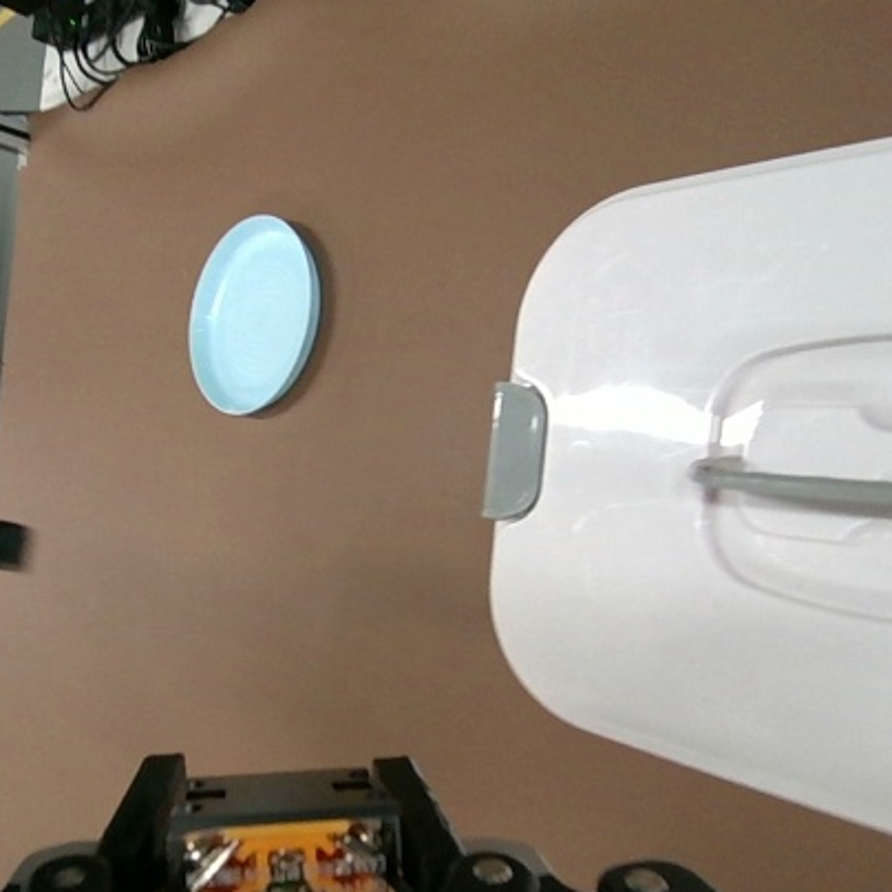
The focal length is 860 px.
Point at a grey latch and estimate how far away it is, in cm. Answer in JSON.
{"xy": [517, 427], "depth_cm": 39.7}
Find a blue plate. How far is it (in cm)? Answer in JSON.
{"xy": [257, 290], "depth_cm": 79.9}
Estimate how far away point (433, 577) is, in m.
0.63
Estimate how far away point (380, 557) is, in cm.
67.4
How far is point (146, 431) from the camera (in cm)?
94.8
